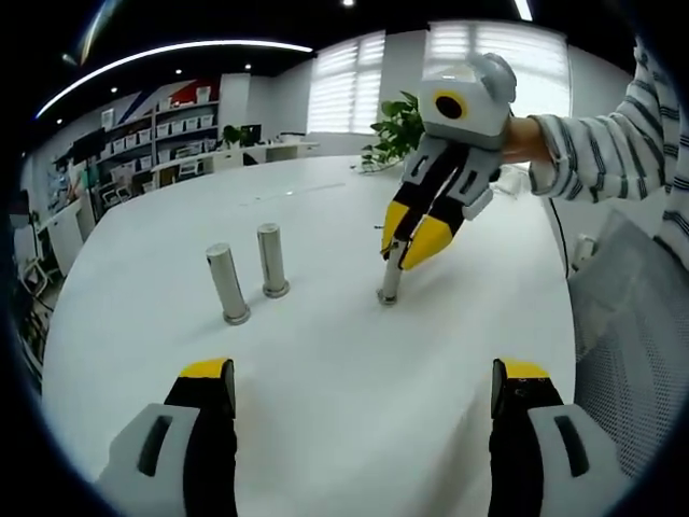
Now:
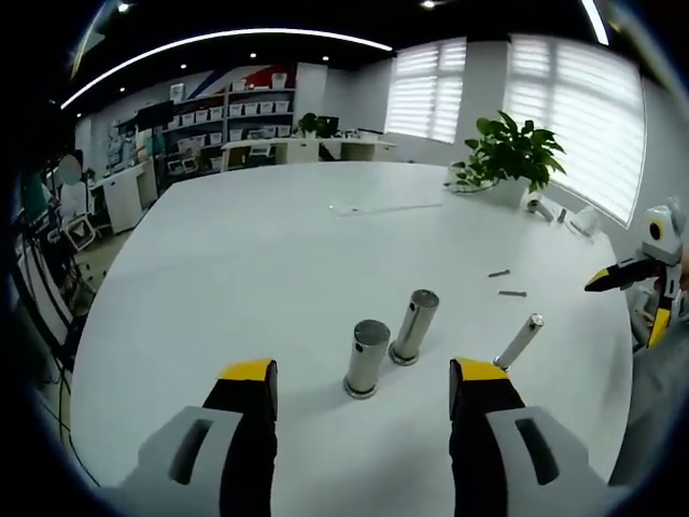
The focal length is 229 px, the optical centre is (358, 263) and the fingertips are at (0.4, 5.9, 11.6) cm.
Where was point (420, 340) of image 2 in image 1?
[282, 269]
